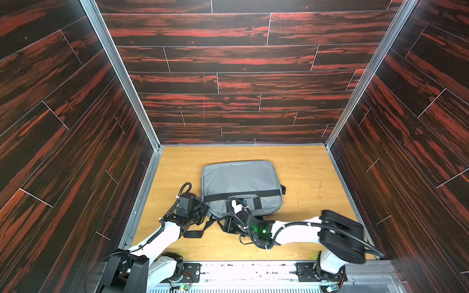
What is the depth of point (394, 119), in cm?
73.6
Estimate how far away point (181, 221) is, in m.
0.634
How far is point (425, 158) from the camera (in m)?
0.620
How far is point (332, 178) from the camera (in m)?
1.068
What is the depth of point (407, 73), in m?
0.686
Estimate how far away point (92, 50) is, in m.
0.756
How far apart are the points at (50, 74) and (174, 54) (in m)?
0.448
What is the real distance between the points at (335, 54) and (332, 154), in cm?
64.9
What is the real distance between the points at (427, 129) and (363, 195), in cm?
42.9
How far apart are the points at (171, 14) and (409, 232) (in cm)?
124.1
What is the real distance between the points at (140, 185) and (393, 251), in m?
1.302
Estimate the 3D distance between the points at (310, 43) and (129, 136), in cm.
97.5
